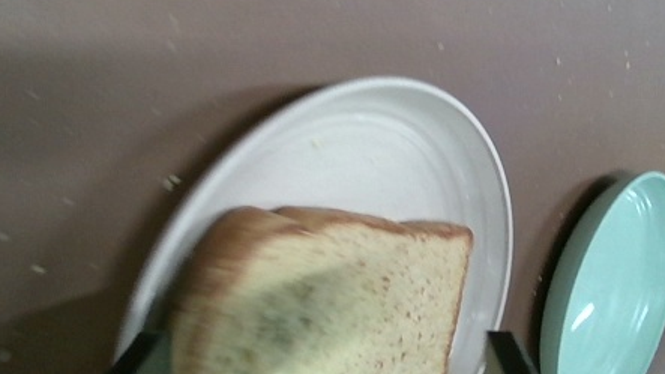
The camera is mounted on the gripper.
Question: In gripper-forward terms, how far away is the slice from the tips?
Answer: 0.032 metres

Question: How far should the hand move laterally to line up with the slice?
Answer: 0.006 metres left

